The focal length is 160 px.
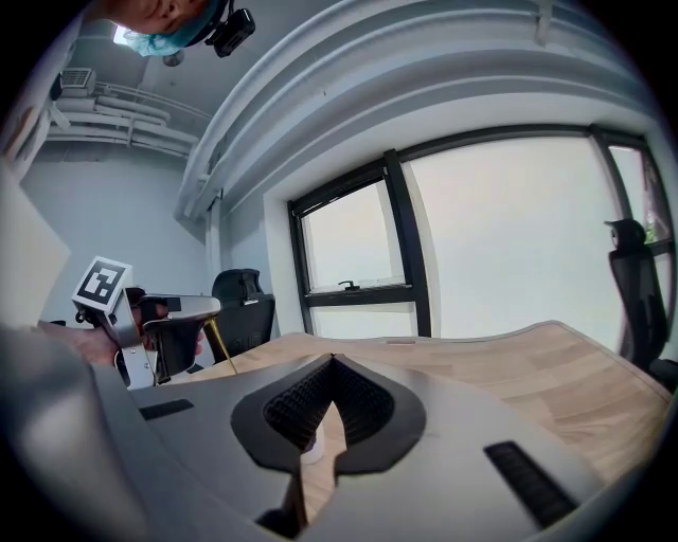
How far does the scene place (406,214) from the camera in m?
0.81

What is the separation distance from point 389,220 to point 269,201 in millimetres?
899

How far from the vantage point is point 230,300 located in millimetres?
719

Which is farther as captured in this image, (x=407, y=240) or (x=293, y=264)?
(x=293, y=264)

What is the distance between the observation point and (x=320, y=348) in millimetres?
657

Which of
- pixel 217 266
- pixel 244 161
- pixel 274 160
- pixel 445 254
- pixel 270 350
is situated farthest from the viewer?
pixel 217 266

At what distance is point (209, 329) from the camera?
23.92 inches

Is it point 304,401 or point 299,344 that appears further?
point 299,344

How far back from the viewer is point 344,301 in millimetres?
1095

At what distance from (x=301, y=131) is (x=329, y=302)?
1183 mm

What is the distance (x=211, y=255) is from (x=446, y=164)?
1913 millimetres

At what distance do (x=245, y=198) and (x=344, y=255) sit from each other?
3.502 feet

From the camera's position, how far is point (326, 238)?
1.20 metres

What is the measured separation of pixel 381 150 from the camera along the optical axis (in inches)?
32.45

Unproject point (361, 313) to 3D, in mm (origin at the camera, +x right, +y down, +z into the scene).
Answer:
(163, 280, 1073)

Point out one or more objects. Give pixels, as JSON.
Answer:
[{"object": "cup", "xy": [317, 444]}, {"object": "spoon", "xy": [219, 344]}]

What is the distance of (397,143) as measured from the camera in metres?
0.76

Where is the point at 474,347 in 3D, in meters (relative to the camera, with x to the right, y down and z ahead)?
(0.445, 0.245, 0.402)
